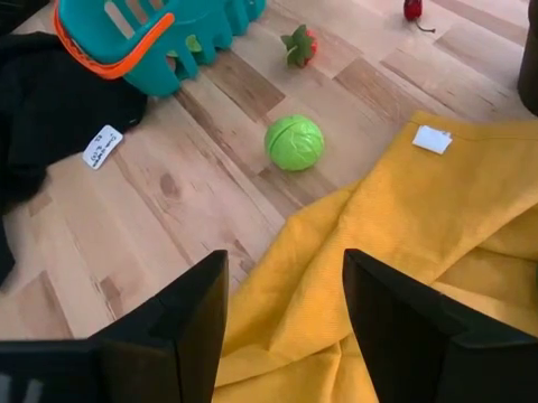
Q: Picture-wise, does getting the strawberry @ column 299, row 45 to the green ball require moving it down or up?
A: Down
Q: In terms of width, is the strawberry @ column 299, row 45 smaller than 0.07 m?
A: Yes
